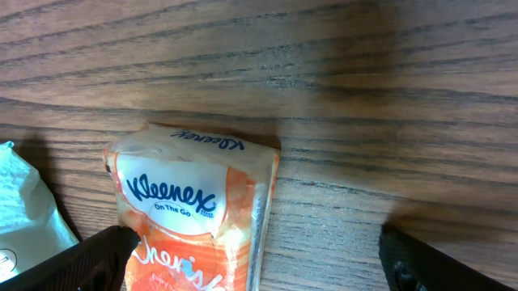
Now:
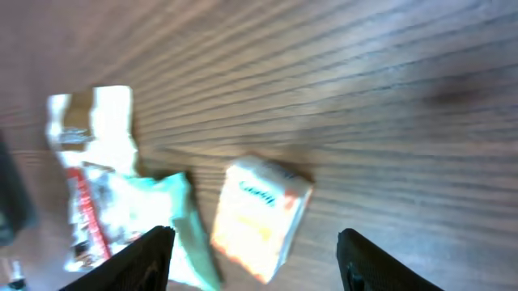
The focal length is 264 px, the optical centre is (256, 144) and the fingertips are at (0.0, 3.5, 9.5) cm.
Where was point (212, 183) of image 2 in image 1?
[84, 161]
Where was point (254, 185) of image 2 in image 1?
[164, 180]
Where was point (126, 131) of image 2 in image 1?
out of view
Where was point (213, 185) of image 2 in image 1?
[86, 164]
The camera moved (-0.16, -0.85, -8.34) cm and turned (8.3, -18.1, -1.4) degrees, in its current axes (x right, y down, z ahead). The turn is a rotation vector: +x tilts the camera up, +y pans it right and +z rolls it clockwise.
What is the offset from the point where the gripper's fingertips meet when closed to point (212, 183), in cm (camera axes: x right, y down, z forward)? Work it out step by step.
Match in image 1: (84, 161)
Lens distortion: small
With the camera's turn undone = (84, 161) rotated by (-8.3, 18.1, 1.4) degrees = (183, 193)
Parallax in x = 183 - 212 = -29 px
Pixels from centre = 183 - 256 = -73 px
Depth = (focal length × move right - pixels from centre × move ahead) / parallax = (264 × (-0.16) - (-73) × (-8.34)) / (-29) = (-42.24 - 608.82) / (-29) = -651.06 / (-29) = 22.5 cm
Right of the camera = (x - centre x) × depth / focal length = (212 - 256) × 22.5 / 264 = -3.8 cm
Down from the camera = (y - centre y) × depth / focal length = (183 - 144) × 22.5 / 264 = 3.3 cm
Offset = (right, down, depth) - fingertips = (-3.8, 3.3, 22.5) - (0.0, 3.5, 9.5) = (-3.8, -0.2, 13.0) cm
Between the fingers? no
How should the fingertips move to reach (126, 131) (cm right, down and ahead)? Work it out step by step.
Match in image 1: out of view, so can't triangulate
Depth by eye ≈ 24.2 cm
Right of the camera = (x - centre x) × depth / focal length = (126 - 256) × 24.2 / 264 = -11.9 cm
Down from the camera = (y - centre y) × depth / focal length = (131 - 144) × 24.2 / 264 = -1.2 cm
Offset = (right, down, depth) - fingertips = (-11.9, -1.2, 24.2) - (0.0, 3.5, 9.5) = (-11.9, -4.7, 14.7) cm
Between the fingers? no
